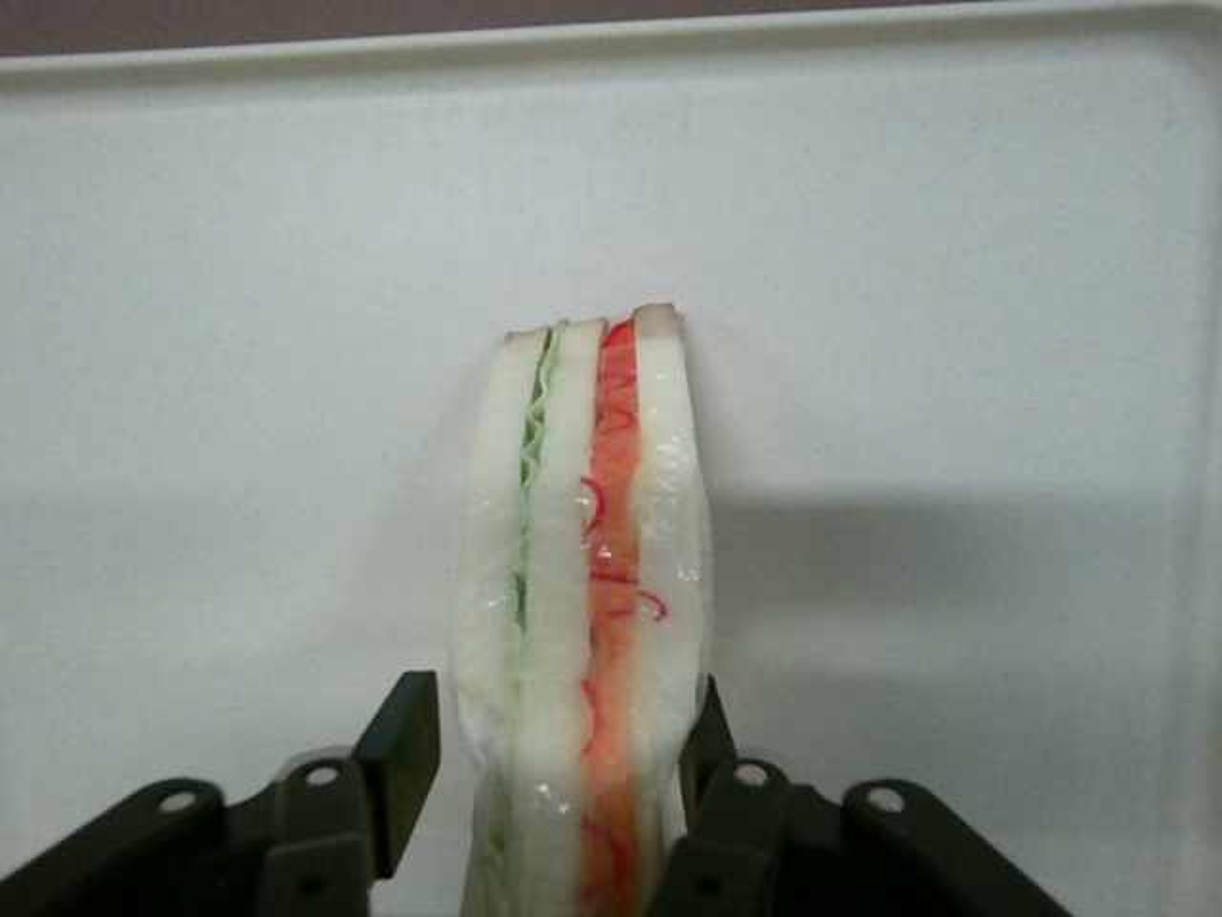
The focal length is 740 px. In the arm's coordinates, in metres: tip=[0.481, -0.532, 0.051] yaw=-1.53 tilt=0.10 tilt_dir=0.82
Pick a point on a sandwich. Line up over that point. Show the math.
Sandwich: at (581, 610)
Going straight down, the gripper lands at: (561, 705)
Gap right in the image ≈ 0.007 m
Gap up in the image ≈ 0.028 m
Image right, in the arm's axes = (cos(yaw), sin(yaw)) = (cos(-1.53), sin(-1.53)) = (0.041, -0.999)
Image up, in the arm's axes = (-sin(yaw), cos(yaw)) = (0.999, 0.041)
Move = gap right × image right + gap up × image up = 0.007 × (0.041, -0.999) + 0.028 × (0.999, 0.041) = (0.028, -0.006) m
New position = tip + move = (0.481, -0.532) + (0.028, -0.006) = (0.509, -0.538) m
Distance to move = √(0.028² + (-0.006)²) = 0.029 m
Lined up already (within 0.02 m)? 0.029 ≥ 0.02, so no
